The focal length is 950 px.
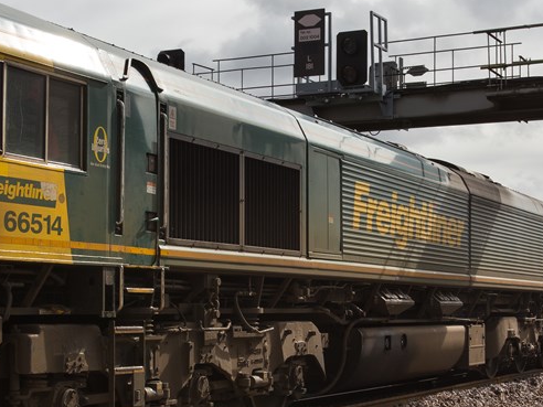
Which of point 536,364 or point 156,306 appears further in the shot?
point 536,364

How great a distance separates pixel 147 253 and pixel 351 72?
1056 cm

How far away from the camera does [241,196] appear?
1009 centimetres

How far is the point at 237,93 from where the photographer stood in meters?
10.8

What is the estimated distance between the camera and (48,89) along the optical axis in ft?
24.6

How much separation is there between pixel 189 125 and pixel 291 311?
9.94ft

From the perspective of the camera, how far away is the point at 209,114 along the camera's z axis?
9.67 metres

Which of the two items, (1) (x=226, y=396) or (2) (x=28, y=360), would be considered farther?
(1) (x=226, y=396)

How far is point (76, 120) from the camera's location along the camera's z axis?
7.77m

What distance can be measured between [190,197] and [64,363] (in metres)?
2.45

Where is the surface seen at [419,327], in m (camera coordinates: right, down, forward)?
(2.23, 1.87, 14.41)

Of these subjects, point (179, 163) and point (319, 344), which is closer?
point (179, 163)

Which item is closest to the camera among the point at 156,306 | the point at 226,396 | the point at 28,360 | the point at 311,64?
the point at 28,360

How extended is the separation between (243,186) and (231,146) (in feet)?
1.54

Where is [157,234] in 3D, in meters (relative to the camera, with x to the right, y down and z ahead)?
(-1.03, 0.28, 8.55)

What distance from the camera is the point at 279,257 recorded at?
1063 centimetres

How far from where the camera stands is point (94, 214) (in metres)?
7.79

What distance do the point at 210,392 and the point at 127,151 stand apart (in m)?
2.77

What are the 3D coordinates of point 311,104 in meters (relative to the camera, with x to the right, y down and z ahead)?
(0.78, -1.93, 18.90)

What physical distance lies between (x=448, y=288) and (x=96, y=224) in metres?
9.22

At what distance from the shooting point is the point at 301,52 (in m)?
18.5

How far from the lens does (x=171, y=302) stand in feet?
30.0

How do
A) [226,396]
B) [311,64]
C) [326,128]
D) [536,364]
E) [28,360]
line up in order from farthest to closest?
[536,364] > [311,64] > [326,128] > [226,396] > [28,360]
